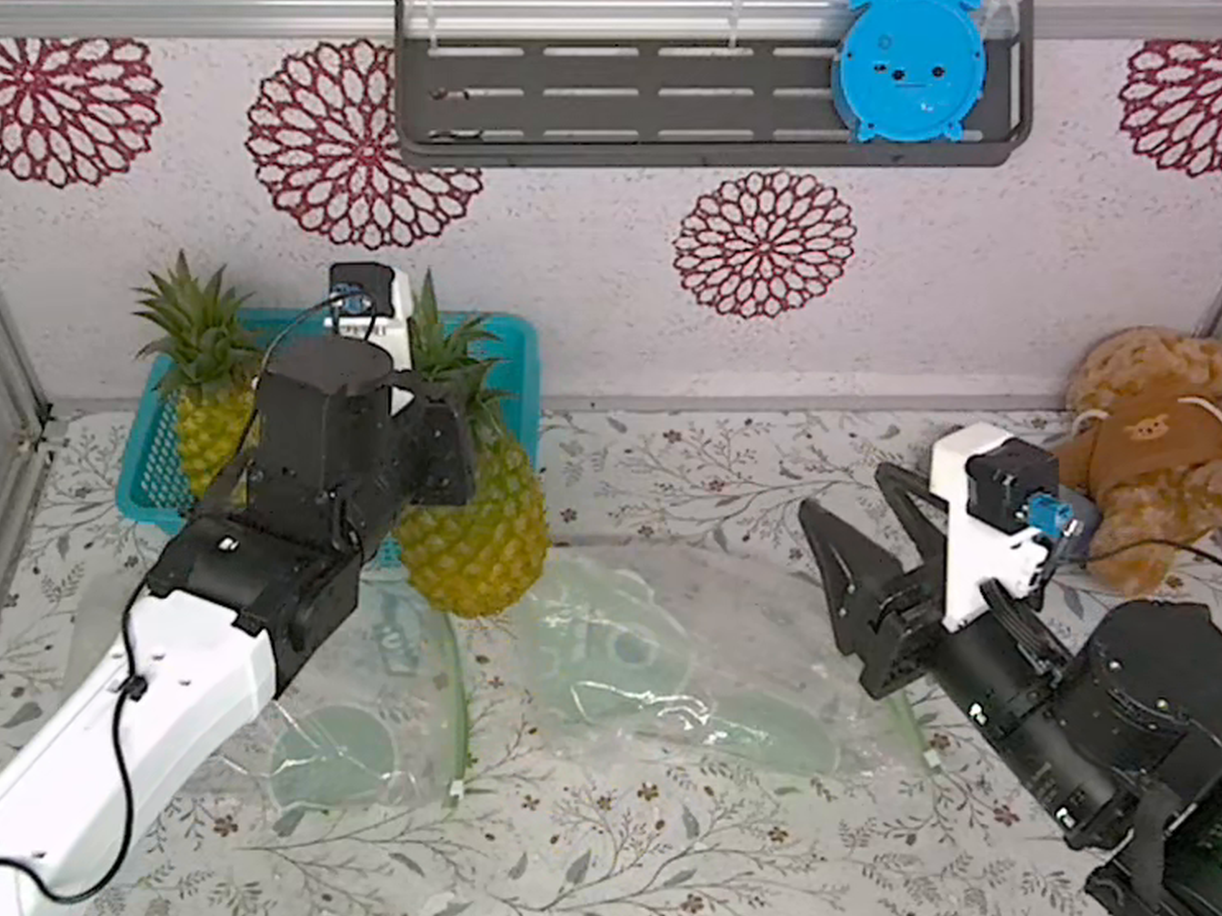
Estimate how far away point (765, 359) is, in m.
1.259
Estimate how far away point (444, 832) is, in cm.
94.6
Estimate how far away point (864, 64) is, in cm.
90.0
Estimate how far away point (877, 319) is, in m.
1.213
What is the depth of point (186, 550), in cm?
58.2
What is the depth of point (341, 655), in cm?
105.2
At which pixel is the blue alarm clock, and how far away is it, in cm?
(913, 56), 90.2 cm
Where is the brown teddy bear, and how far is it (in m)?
(1181, 458), 1.075 m
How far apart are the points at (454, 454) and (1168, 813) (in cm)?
40.7
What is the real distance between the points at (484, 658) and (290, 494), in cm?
47.4
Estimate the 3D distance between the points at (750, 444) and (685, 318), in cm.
14.1
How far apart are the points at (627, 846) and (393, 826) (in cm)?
18.2
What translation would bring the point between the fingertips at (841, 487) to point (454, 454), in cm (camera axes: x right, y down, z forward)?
-21.0, -2.1, 6.3
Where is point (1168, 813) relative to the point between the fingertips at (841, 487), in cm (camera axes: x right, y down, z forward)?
9.7, 13.7, -15.3
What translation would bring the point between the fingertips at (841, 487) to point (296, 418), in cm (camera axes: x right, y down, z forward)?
-27.4, -3.1, -7.1
